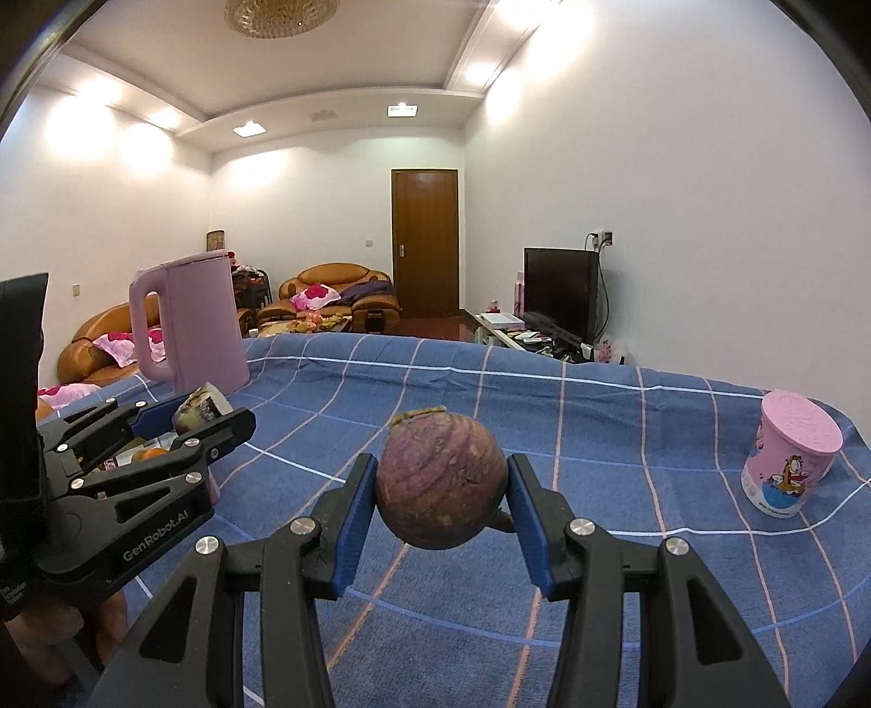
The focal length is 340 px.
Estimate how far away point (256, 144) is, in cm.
326.0
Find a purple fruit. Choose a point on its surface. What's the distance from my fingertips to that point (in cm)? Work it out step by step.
Where the fingertips would meet: pixel (441, 466), depth ≈ 12.9 cm
Purple fruit: pixel (442, 470), depth ≈ 9.6 cm
Ahead = object depth - fingertip depth = 9.6 - 12.9 = -3.3 cm
Right of the fingertips ≈ 0.0 cm
Down from the fingertips ≈ -0.8 cm
Distance = √(ahead² + right² + down²) = √((-3.3)² + 0.0² + (-0.8)²) = 3.4 cm
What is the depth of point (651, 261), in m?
1.131
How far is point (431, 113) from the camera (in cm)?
321.4
